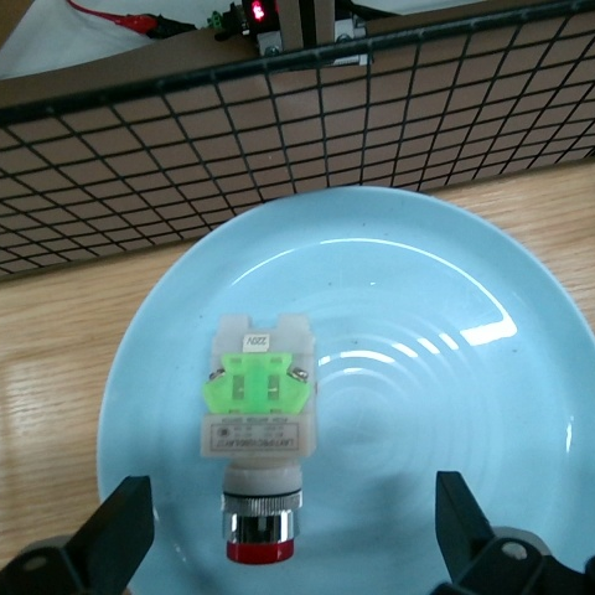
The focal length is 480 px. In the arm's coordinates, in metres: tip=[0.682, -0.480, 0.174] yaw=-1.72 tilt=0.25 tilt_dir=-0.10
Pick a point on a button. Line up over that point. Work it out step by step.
Button: pixel (260, 423)
Going straight down, the gripper lands at: (297, 484)
Offset right in the picture ≈ -0.011 m
Offset up in the picture ≈ 0.022 m
Picture right, in the arm's axes = (cos(yaw), sin(yaw)) = (cos(-1.72), sin(-1.72)) = (-0.149, -0.989)
Picture up, in the arm's axes = (-sin(yaw), cos(yaw)) = (0.989, -0.149)
Move = offset right × picture right + offset up × picture up = -0.011 × (-0.149, -0.989) + 0.022 × (0.989, -0.149) = (0.023, 0.008) m
New position = tip + move = (0.682, -0.480) + (0.023, 0.008) = (0.705, -0.472) m
Distance to move = √(0.023² + 0.008²) = 0.024 m
Lined up before moving (within 0.02 m)? 0.024 ≥ 0.02, so no
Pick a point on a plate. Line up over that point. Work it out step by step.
Plate: pixel (459, 409)
Going straight down, the gripper lands at: (297, 484)
Offset right in the picture ≈ 0.062 m
Offset up in the picture ≈ 0.023 m
Picture right, in the arm's axes = (cos(yaw), sin(yaw)) = (cos(-1.72), sin(-1.72)) = (-0.149, -0.989)
Picture up, in the arm's axes = (-sin(yaw), cos(yaw)) = (0.989, -0.149)
Move = offset right × picture right + offset up × picture up = 0.062 × (-0.149, -0.989) + 0.023 × (0.989, -0.149) = (0.014, -0.065) m
New position = tip + move = (0.682, -0.480) + (0.014, -0.065) = (0.696, -0.545) m
Distance to move = √(0.014² + (-0.065)²) = 0.066 m
Lined up before moving (within 0.02 m)? 0.066 ≥ 0.02, so no
